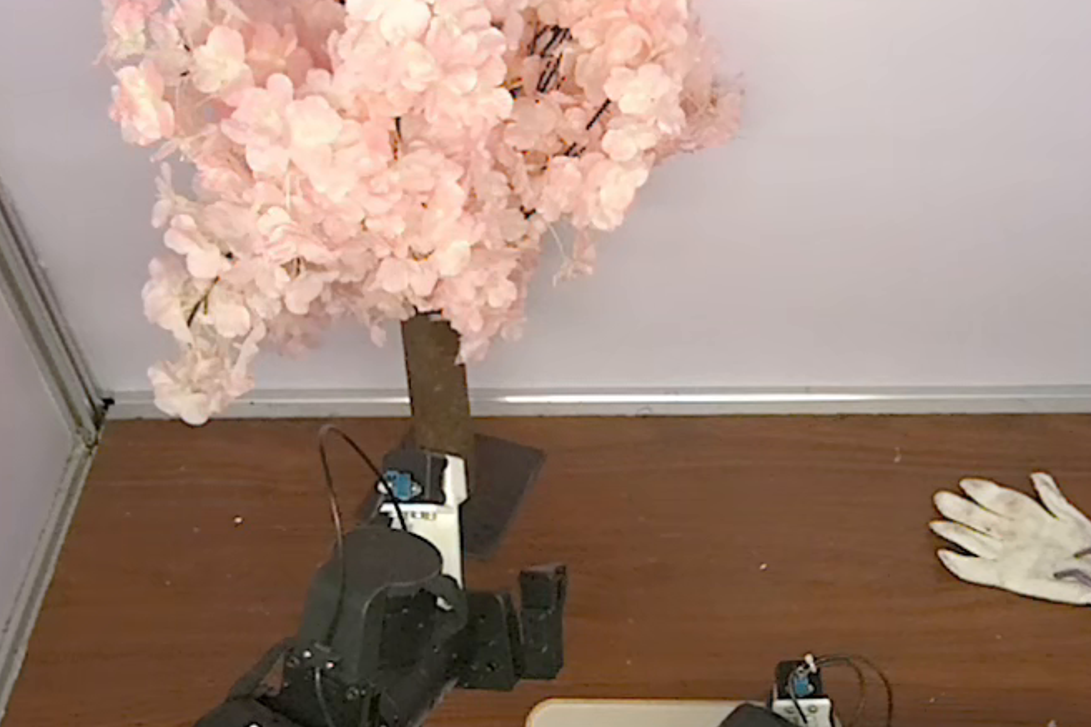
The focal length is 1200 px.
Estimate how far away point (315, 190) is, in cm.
67.5
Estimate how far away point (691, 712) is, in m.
1.000
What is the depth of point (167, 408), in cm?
84.7
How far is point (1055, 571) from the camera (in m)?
1.096
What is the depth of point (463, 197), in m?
0.742
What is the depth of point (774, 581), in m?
1.103
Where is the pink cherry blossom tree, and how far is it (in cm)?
(383, 152), 65.9 cm
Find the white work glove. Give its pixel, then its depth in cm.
(993, 533), 112.3 cm
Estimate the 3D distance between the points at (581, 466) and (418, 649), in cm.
60.3
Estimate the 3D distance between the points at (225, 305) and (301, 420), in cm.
44.4
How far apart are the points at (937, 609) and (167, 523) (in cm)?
72.3
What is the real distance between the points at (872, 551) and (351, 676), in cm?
64.8
